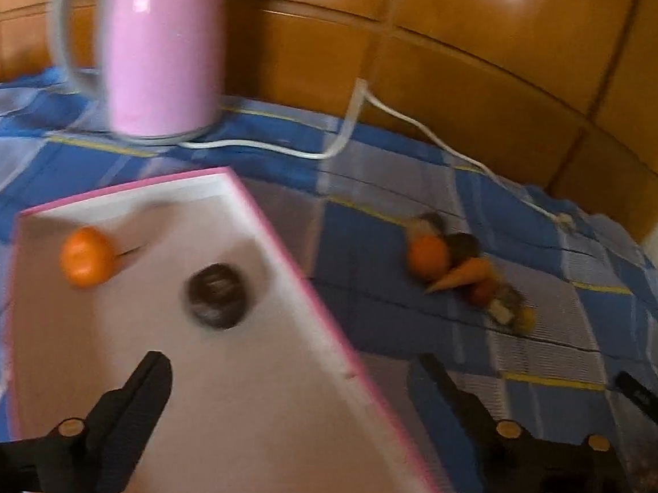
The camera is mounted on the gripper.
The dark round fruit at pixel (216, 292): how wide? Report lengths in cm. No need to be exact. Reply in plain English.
The dark round fruit at pixel (216, 292) is roughly 4 centimeters across.

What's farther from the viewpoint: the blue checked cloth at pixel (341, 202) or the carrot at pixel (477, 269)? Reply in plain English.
Of the blue checked cloth at pixel (341, 202) and the carrot at pixel (477, 269), the one farther from the camera is the blue checked cloth.

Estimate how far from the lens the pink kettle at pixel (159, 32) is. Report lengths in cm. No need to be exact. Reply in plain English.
The depth of the pink kettle at pixel (159, 32) is 27 centimeters.

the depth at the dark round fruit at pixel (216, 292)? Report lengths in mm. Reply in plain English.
Along the camera's viewing axis, the dark round fruit at pixel (216, 292) is 206 millimeters out.

